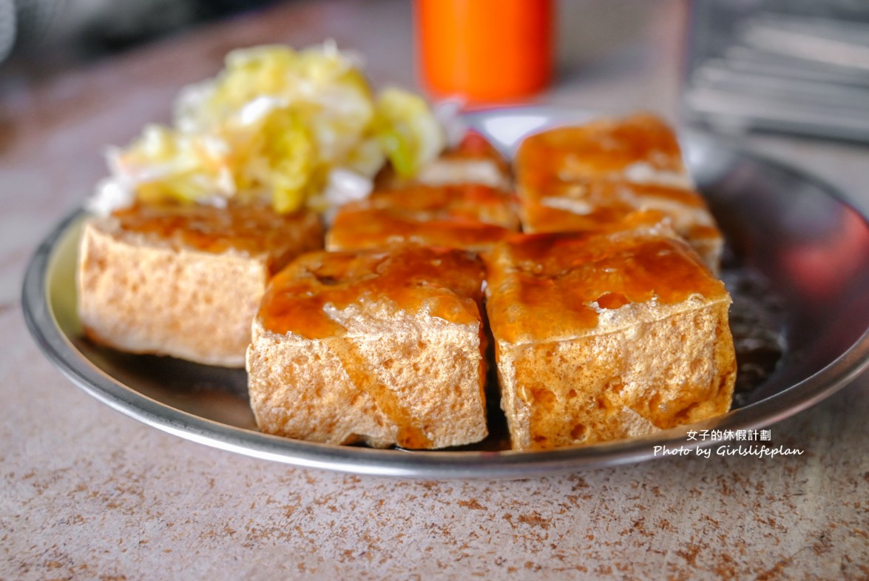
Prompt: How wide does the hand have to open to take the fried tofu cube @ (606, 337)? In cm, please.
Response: Around 5.0 cm

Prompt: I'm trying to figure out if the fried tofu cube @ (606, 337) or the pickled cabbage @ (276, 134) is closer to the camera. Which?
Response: The fried tofu cube

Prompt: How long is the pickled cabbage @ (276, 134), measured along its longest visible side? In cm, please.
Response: Around 8.7 cm

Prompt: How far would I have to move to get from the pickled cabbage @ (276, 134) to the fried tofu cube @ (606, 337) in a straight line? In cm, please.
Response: Around 11.9 cm

